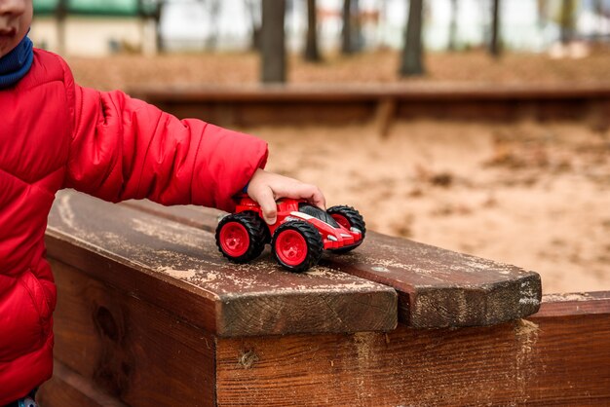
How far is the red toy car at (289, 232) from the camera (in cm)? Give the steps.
Edge pixels: (217, 225), (362, 242)
Actual span ≈ 30.6 cm
Span in pixels = sqrt((362 - 217)^2 + (242 - 225)^2) = 146 px
Focal length ≈ 850 px
Distance = focal length * actual span / span in pixels = 850 * 30.6 / 146 = 178.2 cm
